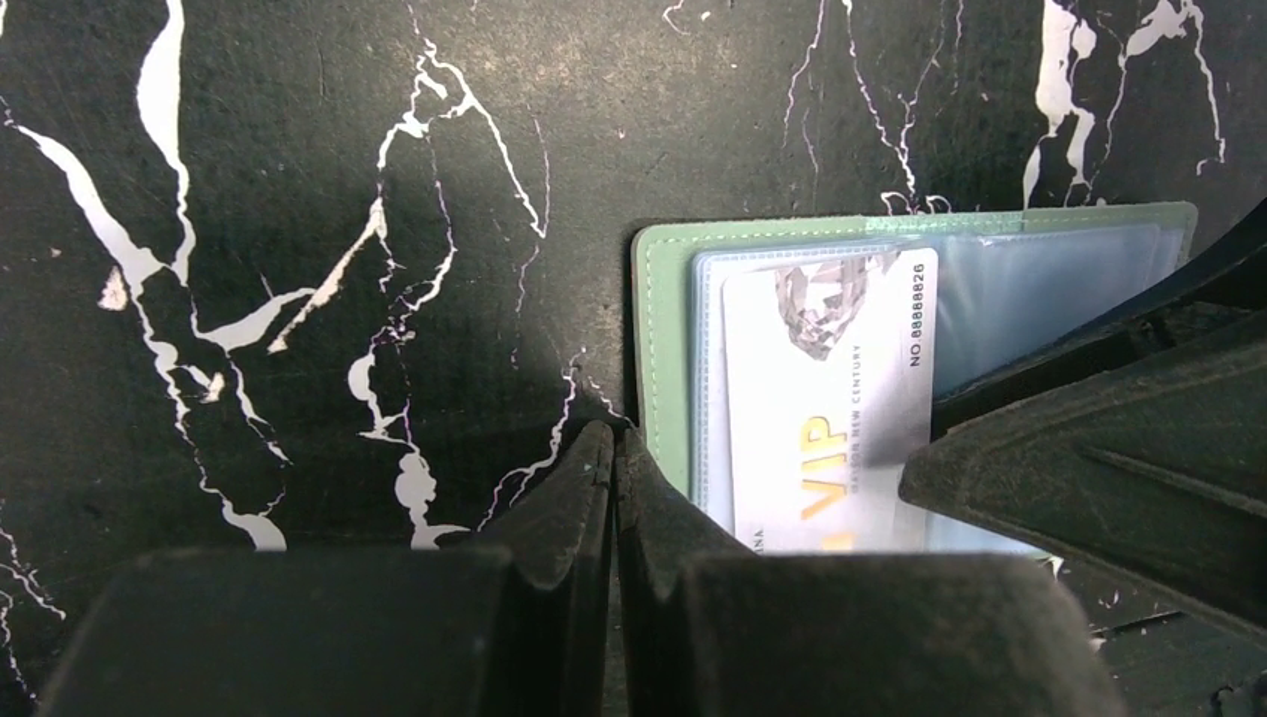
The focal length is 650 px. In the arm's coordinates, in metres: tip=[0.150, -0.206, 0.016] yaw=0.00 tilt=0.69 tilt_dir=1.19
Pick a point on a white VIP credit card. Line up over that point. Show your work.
White VIP credit card: pixel (829, 320)
Going straight down, the gripper lands at: (609, 438)
Error right in the image ≈ 0.049 m
Error up in the image ≈ 0.028 m
Image right, in the arm's axes = (cos(yaw), sin(yaw)) = (cos(0.00), sin(0.00)) = (1.000, 0.000)
Image up, in the arm's axes = (-sin(yaw), cos(yaw)) = (0.000, 1.000)
Move = error right × image right + error up × image up = 0.049 × (1.000, 0.000) + 0.028 × (0.000, 1.000) = (0.049, 0.028) m
New position = tip + move = (0.150, -0.206) + (0.049, 0.028) = (0.199, -0.178) m
Length of the move = √(0.049² + 0.028²) = 0.056 m
Lined up before moving (within 0.02 m)? 0.056 ≥ 0.02, so no
